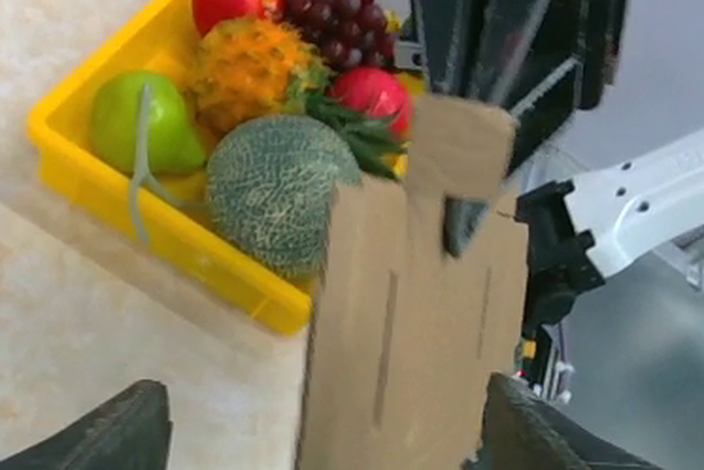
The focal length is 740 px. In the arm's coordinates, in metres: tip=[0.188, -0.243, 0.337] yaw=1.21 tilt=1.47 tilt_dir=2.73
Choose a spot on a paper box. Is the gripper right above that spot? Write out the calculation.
Paper box: pixel (412, 329)
Going straight down, the gripper lands at: (314, 404)
Offset right in the picture ~ 0.036 m
Offset up in the picture ~ 0.037 m
Picture right, in the arm's axes = (cos(yaw), sin(yaw)) = (cos(1.21), sin(1.21)) = (0.353, 0.936)
Picture up, in the arm's axes = (-sin(yaw), cos(yaw)) = (-0.936, 0.353)
Move = offset right * picture right + offset up * picture up = 0.036 * (0.353, 0.936) + 0.037 * (-0.936, 0.353) = (-0.022, 0.047) m
Target = tip + move = (0.188, -0.243) + (-0.022, 0.047) = (0.166, -0.196) m
Distance to move = sqrt((-0.022)**2 + 0.047**2) = 0.052 m
Lined up (within 0.02 m)? 0.052 >= 0.02, so no
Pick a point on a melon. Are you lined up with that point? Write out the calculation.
Melon: pixel (274, 172)
Going straight down, the gripper lands at: (314, 404)
Offset right in the picture ~ 0.062 m, after correcting for the viewing angle (in raw pixels, the point is left of the landing spot)
Offset up in the picture ~ 0.267 m
Picture right, in the arm's axes = (cos(yaw), sin(yaw)) = (cos(1.21), sin(1.21)) = (0.353, 0.936)
Picture up, in the arm's axes = (-sin(yaw), cos(yaw)) = (-0.936, 0.353)
Move = offset right * picture right + offset up * picture up = 0.062 * (0.353, 0.936) + 0.267 * (-0.936, 0.353) = (-0.228, 0.152) m
Target = tip + move = (0.188, -0.243) + (-0.228, 0.152) = (-0.040, -0.091) m
Distance to move = sqrt((-0.228)**2 + 0.152**2) = 0.274 m
Lined up (within 0.02 m)? 0.274 >= 0.02, so no
